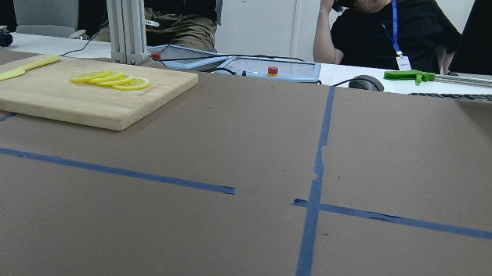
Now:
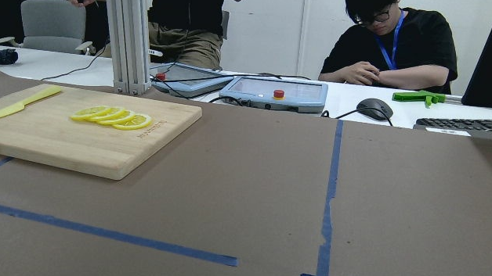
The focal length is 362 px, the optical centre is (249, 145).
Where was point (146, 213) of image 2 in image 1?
[148, 156]
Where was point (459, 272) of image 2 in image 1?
[441, 199]
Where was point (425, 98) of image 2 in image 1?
[415, 77]
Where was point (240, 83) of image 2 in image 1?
[235, 62]
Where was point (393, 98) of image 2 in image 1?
[385, 77]
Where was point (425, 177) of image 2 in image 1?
[412, 130]
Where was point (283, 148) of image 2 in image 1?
[277, 107]
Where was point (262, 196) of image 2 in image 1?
[258, 143]
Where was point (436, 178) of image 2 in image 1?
[423, 131]
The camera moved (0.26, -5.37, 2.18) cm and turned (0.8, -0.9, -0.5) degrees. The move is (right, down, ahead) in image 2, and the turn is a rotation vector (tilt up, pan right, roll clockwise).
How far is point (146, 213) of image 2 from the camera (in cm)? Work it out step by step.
Match in image 1: (148, 156)
Lens distortion: small
Corrected for the turn = (148, 156) rotated by (-0.8, 0.9, 0.5) degrees = (154, 160)
Disparity in y = 160 - 213 = -53 px
Pixels from centre = 160 - 145 = 15 px
Depth = (focal length * move down - pixels from centre * move ahead) / disparity = (362 * (-5.37) - 15 * 2.18) / (-53) = (-1943.94 - 32.7) / (-53) = -1976.64 / (-53) = 37.3 cm
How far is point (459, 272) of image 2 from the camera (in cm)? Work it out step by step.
Match in image 1: (441, 199)
Lens distortion: small
Corrected for the turn = (441, 199) rotated by (-0.8, 0.9, 0.5) degrees = (448, 206)
Disparity in y = 206 - 272 = -66 px
Pixels from centre = 206 - 145 = 61 px
Depth = (focal length * move down - pixels from centre * move ahead) / disparity = (362 * (-5.37) - 61 * 2.18) / (-66) = (-1943.94 - 132.98) / (-66) = -2076.92 / (-66) = 31.5 cm
